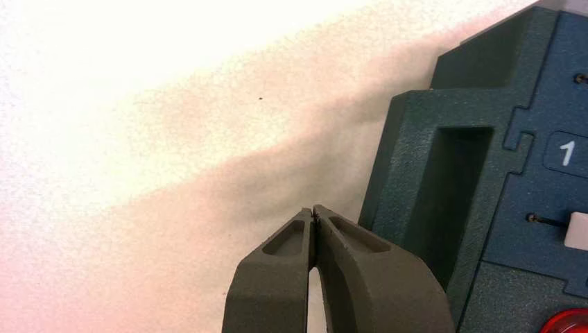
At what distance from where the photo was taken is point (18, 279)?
8.23 inches

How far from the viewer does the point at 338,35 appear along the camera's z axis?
0.185 m

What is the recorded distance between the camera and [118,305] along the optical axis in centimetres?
21.1

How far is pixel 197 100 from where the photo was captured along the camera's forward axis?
7.49 inches

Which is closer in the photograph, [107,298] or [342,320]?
[342,320]

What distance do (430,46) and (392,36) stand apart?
0.082 feet

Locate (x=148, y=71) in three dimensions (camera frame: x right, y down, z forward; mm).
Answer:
(-91, -61, 188)

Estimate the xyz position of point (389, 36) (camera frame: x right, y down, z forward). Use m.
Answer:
(0.059, -0.081, 0.185)

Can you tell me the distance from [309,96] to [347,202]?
74 mm

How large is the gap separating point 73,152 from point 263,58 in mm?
139

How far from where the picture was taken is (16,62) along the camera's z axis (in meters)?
0.188

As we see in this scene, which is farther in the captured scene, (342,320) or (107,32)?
(107,32)

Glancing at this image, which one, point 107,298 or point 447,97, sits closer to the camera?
point 447,97

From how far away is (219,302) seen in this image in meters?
0.210

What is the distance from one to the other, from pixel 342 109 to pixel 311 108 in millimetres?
20

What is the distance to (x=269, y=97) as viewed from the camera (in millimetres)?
190

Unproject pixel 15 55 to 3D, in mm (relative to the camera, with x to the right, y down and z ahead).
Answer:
(-175, -70, 188)

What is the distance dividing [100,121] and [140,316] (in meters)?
0.138

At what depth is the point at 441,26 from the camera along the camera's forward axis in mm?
184

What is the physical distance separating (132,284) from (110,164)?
0.279 feet

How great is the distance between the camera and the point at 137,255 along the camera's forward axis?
205 millimetres
